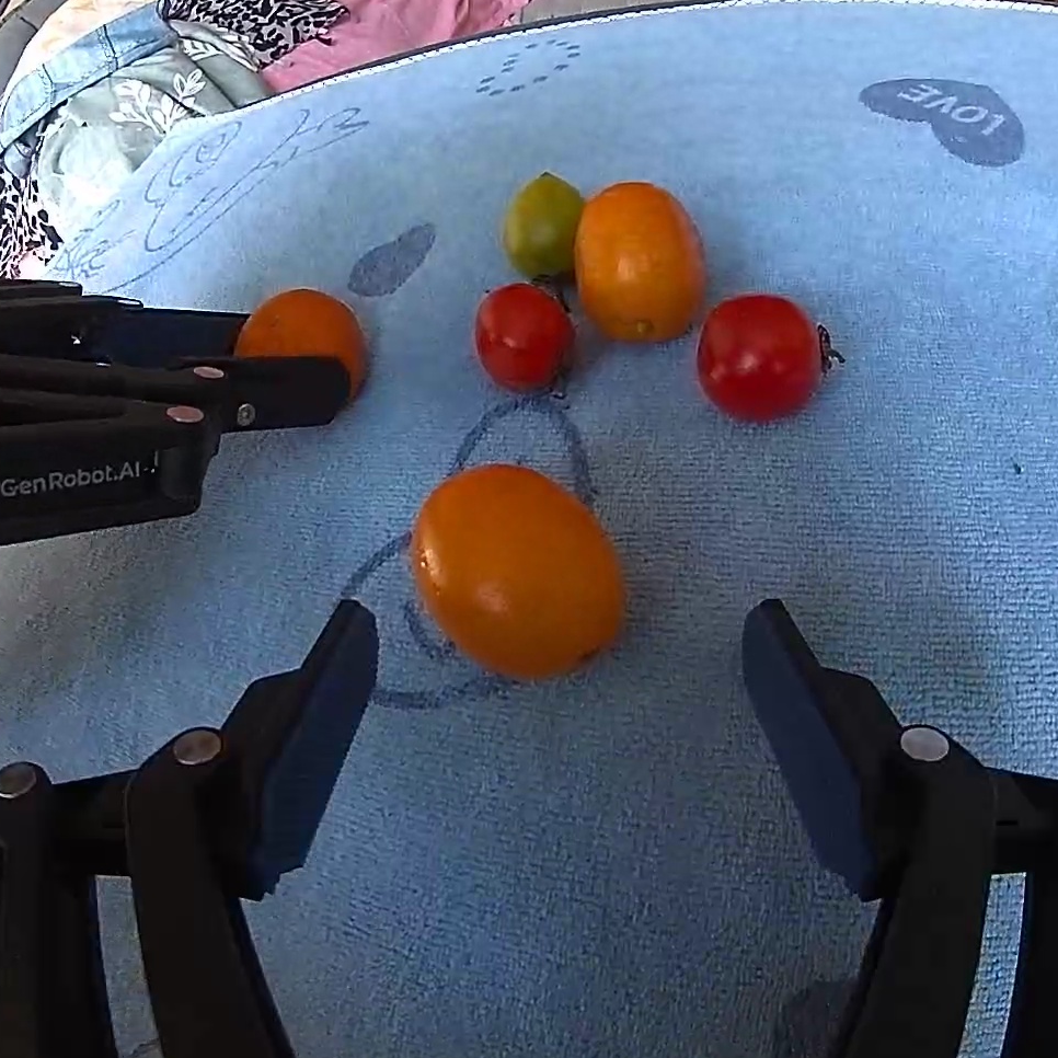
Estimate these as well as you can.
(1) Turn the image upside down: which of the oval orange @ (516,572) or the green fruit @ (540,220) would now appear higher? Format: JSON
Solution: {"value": "the oval orange"}
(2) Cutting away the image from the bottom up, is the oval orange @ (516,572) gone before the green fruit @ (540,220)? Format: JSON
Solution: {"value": "yes"}
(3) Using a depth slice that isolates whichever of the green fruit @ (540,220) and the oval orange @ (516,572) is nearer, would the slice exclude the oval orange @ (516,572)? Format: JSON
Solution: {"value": "no"}
